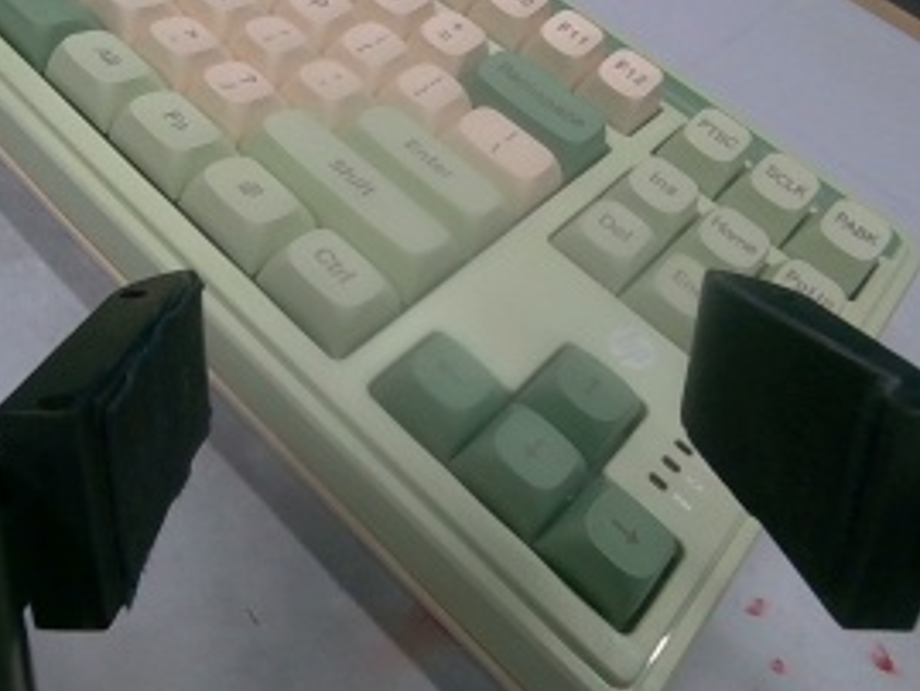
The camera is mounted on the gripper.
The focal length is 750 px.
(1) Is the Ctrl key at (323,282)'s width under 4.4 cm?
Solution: yes
